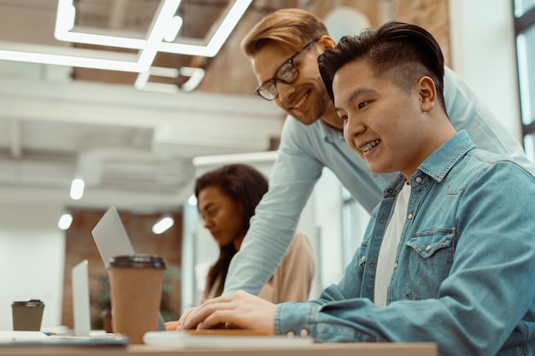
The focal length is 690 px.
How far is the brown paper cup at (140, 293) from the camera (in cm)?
97.0
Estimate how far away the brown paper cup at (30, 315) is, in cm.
177.9
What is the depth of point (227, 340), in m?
0.76
